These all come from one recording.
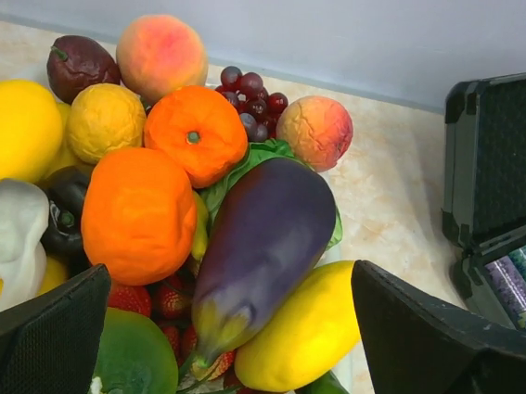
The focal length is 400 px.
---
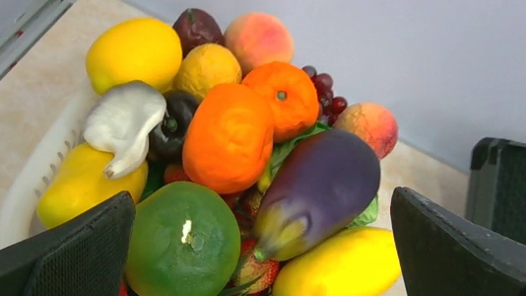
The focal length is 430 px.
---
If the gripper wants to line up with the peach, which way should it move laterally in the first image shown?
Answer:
left
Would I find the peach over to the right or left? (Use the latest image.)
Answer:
right
